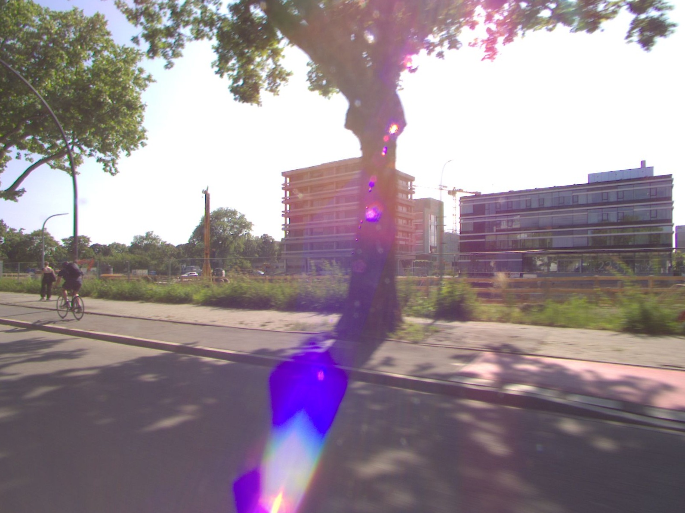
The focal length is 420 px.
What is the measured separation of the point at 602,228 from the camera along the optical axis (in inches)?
3057

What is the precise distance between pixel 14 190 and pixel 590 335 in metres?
30.6

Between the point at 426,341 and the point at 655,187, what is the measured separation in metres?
84.9

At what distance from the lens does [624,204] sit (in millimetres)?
75839

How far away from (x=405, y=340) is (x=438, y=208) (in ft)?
18.1

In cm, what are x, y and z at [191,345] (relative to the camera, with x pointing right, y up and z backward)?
(-296, -169, -828)

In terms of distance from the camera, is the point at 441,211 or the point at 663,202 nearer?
the point at 441,211

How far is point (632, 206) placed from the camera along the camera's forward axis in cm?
7512

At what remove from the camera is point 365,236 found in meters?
8.96

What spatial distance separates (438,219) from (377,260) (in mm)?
4429

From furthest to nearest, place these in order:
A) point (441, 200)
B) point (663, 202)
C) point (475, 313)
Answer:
point (663, 202) > point (441, 200) > point (475, 313)

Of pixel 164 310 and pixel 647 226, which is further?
pixel 647 226

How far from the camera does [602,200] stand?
255 ft

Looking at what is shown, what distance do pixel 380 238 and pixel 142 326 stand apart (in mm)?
6722

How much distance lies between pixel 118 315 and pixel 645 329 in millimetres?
14103

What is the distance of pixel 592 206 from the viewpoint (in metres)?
78.6

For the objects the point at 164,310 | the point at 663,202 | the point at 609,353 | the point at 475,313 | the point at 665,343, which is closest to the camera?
the point at 609,353

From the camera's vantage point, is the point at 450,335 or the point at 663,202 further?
the point at 663,202

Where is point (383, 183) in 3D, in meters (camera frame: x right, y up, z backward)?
(0.84, 1.45, -8.77)

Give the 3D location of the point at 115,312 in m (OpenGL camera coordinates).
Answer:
(-7.45, -1.79, -13.86)

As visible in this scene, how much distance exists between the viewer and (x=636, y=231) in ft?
246

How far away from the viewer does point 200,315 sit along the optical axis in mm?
12948

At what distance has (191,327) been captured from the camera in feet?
35.1
